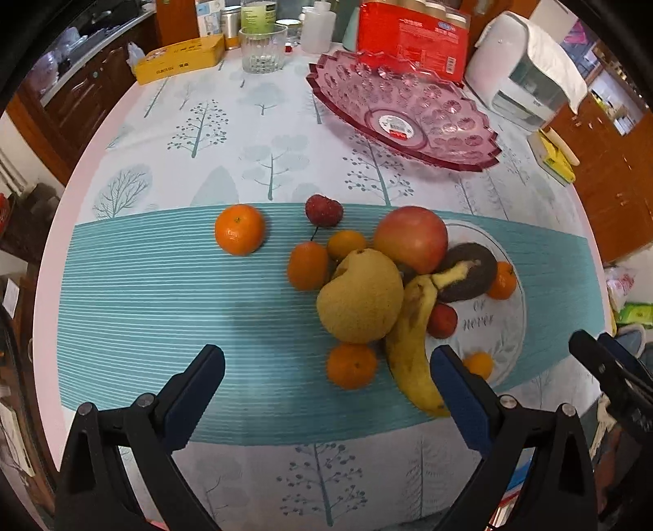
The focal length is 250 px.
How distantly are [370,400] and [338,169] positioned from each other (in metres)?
0.24

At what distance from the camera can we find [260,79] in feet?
1.04

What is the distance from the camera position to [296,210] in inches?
9.73

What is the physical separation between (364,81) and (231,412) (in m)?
0.46

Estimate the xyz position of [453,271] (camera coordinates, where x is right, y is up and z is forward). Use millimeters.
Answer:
(111, 5, 196)

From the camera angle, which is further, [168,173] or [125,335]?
[168,173]

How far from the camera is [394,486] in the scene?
17.7 cm

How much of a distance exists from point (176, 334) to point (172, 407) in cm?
15.4

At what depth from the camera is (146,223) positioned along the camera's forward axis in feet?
0.72

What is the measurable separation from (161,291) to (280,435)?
171 millimetres

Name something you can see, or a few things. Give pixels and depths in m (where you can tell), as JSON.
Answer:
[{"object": "drinking glass", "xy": [262, 49]}, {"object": "red apple", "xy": [410, 239], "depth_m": 0.191}, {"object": "dark avocado", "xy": [473, 271], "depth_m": 0.198}, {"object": "red package", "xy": [412, 41]}, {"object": "yellow box", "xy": [180, 59]}, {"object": "white appliance", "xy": [527, 74]}]

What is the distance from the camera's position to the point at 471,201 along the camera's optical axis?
29.4cm

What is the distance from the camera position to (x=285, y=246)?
23.4 centimetres

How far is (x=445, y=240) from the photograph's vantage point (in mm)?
197

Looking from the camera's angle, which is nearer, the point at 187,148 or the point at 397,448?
the point at 397,448

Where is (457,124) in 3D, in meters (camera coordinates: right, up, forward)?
(0.208, 0.239, 0.301)

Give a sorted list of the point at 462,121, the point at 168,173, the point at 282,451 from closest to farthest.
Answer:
the point at 282,451 < the point at 168,173 < the point at 462,121

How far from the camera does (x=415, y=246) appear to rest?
0.19 meters
